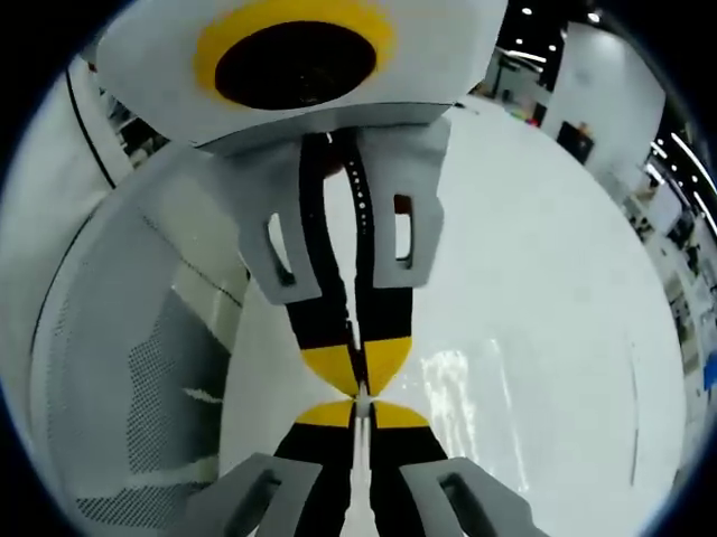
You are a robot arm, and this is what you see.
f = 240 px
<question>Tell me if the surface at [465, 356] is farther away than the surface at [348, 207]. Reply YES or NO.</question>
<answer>NO</answer>
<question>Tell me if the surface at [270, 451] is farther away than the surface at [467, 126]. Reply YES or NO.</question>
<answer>NO</answer>
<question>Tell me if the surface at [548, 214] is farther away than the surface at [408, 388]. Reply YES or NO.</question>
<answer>YES</answer>
